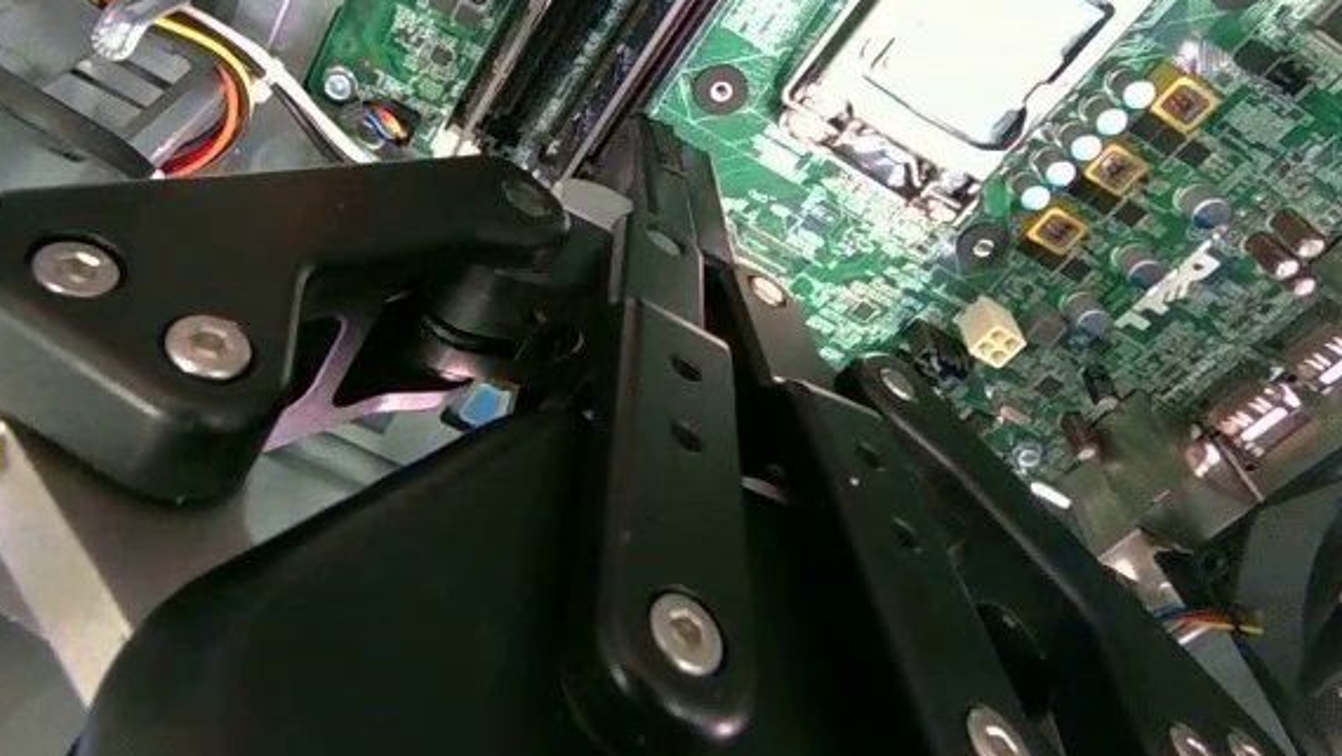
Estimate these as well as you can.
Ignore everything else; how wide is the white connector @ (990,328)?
I'd say 1.4 centimeters.
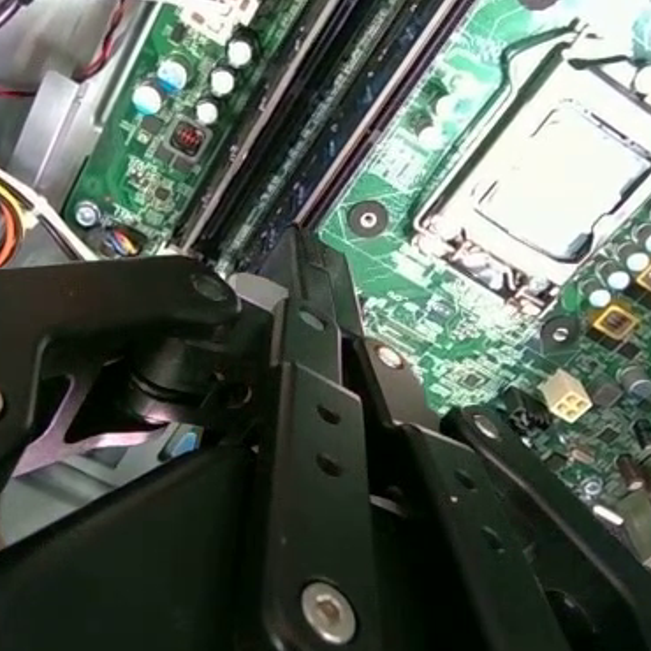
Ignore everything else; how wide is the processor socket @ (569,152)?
I'd say 6.6 centimeters.
